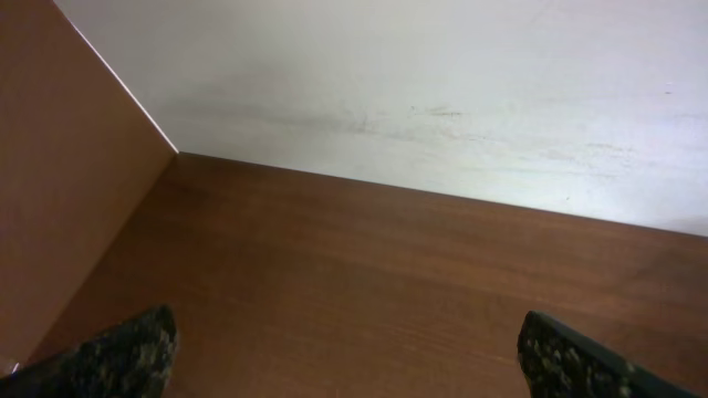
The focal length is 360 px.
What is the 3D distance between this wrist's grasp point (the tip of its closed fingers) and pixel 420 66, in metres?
0.373

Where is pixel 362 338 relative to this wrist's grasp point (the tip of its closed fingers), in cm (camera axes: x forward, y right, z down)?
(38.2, 1.1, 15.1)

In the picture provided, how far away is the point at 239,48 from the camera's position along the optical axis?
463 millimetres

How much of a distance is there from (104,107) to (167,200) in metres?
0.183

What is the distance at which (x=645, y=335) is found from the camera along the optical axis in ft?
1.432

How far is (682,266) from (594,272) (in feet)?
0.367

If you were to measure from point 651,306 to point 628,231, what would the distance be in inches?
4.40

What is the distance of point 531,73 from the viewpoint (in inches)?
14.84

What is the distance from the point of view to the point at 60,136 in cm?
52.2

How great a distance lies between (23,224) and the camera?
49.3 cm

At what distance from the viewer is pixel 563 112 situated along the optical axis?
0.403 m

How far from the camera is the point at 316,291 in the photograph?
52.4 centimetres

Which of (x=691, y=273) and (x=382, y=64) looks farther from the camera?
(x=691, y=273)

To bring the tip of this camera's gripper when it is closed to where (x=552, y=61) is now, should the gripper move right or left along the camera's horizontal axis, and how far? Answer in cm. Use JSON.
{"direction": "right", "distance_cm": 20.0}

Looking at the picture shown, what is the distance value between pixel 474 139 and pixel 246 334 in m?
0.410

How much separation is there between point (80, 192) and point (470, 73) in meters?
0.599

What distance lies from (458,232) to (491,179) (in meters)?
0.093

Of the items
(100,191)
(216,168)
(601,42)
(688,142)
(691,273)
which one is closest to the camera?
(601,42)

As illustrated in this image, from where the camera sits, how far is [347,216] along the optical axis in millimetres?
593

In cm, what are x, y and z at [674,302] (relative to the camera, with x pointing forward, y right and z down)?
(45.4, 40.8, 13.0)

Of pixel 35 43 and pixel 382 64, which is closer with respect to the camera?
pixel 382 64

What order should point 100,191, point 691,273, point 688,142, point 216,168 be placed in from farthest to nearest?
point 216,168 > point 100,191 > point 691,273 > point 688,142

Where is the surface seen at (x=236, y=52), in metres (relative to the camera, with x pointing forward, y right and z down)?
(0.473, -0.157, -0.196)

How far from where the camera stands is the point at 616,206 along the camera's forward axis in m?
0.501

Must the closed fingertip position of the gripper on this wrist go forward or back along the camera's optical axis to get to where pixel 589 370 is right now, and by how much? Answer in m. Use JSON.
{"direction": "back", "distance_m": 0.024}

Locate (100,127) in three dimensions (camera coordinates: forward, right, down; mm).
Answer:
(577, -413, -118)
